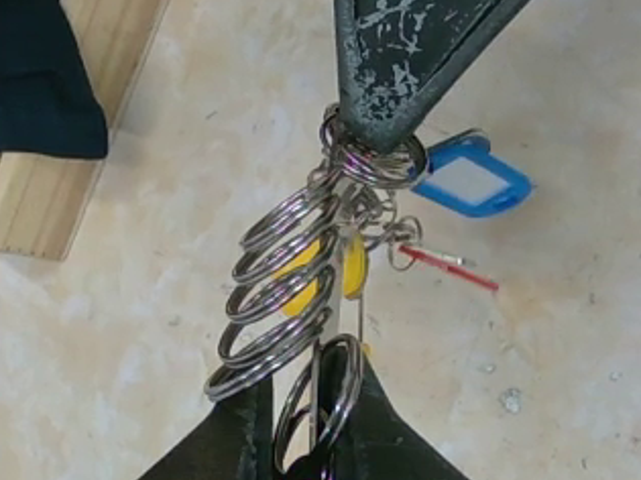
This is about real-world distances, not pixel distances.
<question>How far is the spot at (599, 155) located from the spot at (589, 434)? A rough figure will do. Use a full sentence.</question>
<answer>The distance of the spot at (599, 155) from the spot at (589, 434) is about 100 mm.</answer>
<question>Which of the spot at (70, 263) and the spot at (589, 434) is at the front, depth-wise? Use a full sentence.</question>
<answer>Of the spot at (589, 434) and the spot at (70, 263), the one nearer the lens is the spot at (589, 434).</answer>
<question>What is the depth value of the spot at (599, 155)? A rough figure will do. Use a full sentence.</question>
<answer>From where the picture was taken, the spot at (599, 155) is about 293 mm away.</answer>
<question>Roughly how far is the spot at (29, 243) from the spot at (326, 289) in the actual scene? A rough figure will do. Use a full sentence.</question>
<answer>The spot at (326, 289) lies at a distance from the spot at (29, 243) of about 341 mm.</answer>
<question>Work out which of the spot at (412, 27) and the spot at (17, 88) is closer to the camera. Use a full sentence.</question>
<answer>The nearer to the camera, of the spot at (412, 27) and the spot at (17, 88), is the spot at (412, 27).</answer>
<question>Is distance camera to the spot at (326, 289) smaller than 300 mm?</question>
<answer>yes</answer>
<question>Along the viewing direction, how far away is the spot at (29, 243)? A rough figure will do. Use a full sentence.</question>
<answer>From where the picture was taken, the spot at (29, 243) is about 424 mm away.</answer>
